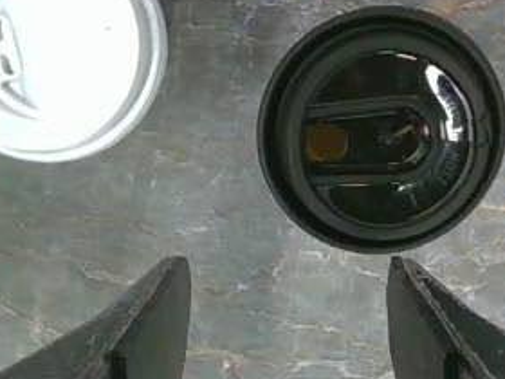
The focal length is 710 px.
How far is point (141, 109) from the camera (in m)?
0.265
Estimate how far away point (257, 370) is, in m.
0.388
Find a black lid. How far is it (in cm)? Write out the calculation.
Pixel: (383, 105)
Endpoints: (382, 8), (382, 251)
Size in the image = 251 - 8 = 243 px
Real size ≈ 8.6 cm
Depth = focal length × real size / size in the image = 710 × 8.6 / 243 = 25.1 cm
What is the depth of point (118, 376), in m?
0.090
